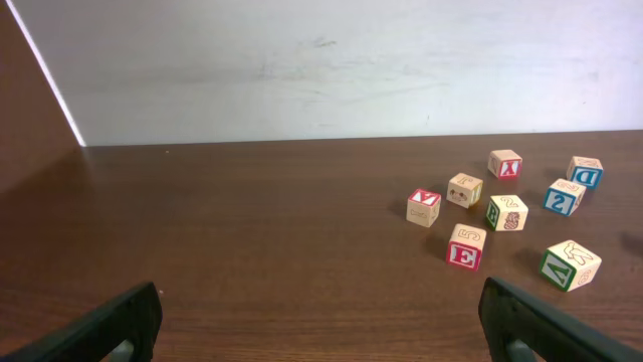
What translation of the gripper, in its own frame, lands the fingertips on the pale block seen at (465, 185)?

right: 17.6 cm, then down: 10.8 cm, then forward: 28.7 cm

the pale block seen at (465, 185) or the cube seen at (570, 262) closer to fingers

the cube

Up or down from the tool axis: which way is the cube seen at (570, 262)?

down

